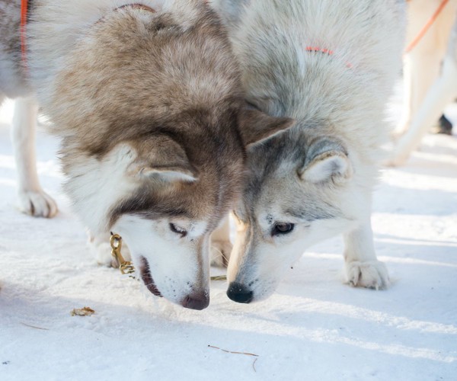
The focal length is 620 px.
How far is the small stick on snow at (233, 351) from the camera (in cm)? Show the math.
Edges: (207, 346), (258, 356)
Actual span ≈ 21.5 cm
Apparent span = √((258 - 207)² + (356 - 346)²) = 52 px
Depth = focal length × actual span / apparent span = 620 × 21.5 / 52 = 256.3 cm
